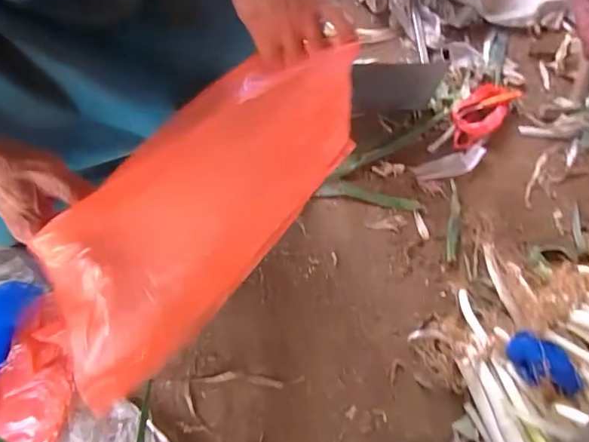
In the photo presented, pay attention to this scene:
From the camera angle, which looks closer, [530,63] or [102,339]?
[102,339]

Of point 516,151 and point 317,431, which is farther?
point 516,151

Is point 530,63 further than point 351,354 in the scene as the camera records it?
Yes

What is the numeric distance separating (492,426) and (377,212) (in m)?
0.494

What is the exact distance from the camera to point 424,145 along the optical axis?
117.7 cm

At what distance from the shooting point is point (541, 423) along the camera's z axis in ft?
2.812

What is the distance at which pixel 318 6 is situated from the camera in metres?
0.423

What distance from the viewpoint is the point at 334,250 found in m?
1.038

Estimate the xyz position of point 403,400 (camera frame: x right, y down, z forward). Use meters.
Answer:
(0.216, 0.369, 0.924)

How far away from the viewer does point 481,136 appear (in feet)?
3.961

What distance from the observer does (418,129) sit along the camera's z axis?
1.187m

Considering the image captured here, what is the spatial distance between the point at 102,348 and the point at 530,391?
32.95 inches

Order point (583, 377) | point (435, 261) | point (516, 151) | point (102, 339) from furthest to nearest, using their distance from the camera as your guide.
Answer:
point (516, 151)
point (435, 261)
point (583, 377)
point (102, 339)

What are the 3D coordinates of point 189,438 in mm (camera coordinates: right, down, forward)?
(-212, 435, 852)

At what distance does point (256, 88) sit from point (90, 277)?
0.210 metres

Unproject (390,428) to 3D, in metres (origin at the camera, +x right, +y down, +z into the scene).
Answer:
(0.185, 0.415, 0.896)

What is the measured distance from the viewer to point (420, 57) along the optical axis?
1290 mm

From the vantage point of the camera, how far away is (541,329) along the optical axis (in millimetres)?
884

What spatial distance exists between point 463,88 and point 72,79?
3.447 feet

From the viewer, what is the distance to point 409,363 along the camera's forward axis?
0.958m

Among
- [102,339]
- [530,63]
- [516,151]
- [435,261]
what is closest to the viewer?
[102,339]

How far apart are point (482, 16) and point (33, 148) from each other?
132.9 centimetres

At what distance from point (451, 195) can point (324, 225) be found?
31.7 centimetres
